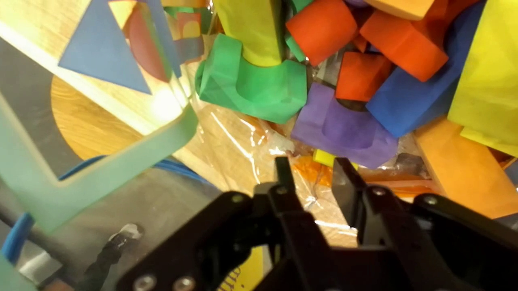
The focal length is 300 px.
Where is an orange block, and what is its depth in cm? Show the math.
Pixel: (366, 69)
Edge pixels: (339, 74), (385, 79)
Size in pixels = √((385 - 339)² + (79 - 74)²) = 46 px
Actual size ≈ 3.3 cm
Distance = focal length · actual size / size in pixels = 300 · 3.3 / 46 = 21.5 cm
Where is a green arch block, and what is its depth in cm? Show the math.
Pixel: (263, 92)
Edge pixels: (203, 63), (305, 102)
Size in pixels = √((305 - 203)² + (102 - 63)²) = 109 px
Actual size ≈ 8.3 cm
Distance = focal length · actual size / size in pixels = 300 · 8.3 / 109 = 22.8 cm
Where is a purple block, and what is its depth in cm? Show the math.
Pixel: (340, 130)
Edge pixels: (302, 109), (396, 149)
Size in pixels = √((396 - 302)² + (149 - 109)²) = 102 px
Actual size ≈ 7.9 cm
Distance = focal length · actual size / size in pixels = 300 · 7.9 / 102 = 23.2 cm
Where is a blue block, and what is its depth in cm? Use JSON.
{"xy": [410, 101], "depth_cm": 20.1}
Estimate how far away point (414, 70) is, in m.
0.181
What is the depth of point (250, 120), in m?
0.286
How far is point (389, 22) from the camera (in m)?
0.176
